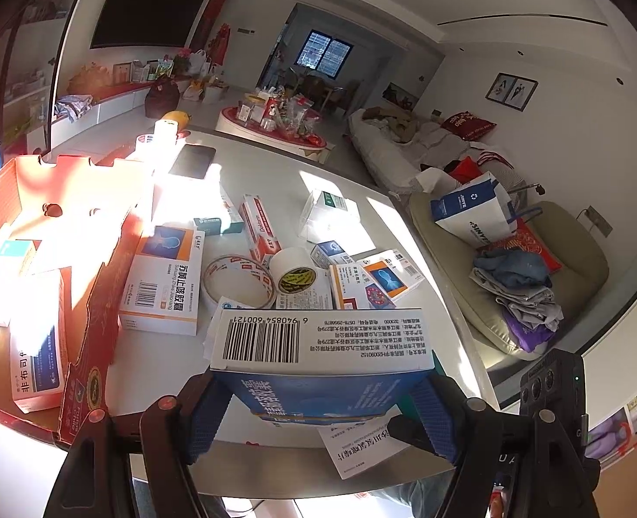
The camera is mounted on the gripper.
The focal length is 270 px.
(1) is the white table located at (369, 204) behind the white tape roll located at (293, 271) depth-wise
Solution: Yep
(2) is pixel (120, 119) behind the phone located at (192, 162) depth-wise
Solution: Yep
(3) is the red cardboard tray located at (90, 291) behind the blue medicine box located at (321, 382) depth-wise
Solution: Yep
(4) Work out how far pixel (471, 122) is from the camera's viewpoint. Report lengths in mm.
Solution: Roughly 2271mm from the viewpoint.
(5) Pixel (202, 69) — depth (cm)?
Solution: Looks like 281.4cm.
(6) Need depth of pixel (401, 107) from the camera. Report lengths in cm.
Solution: Roughly 452.9cm from the viewpoint.
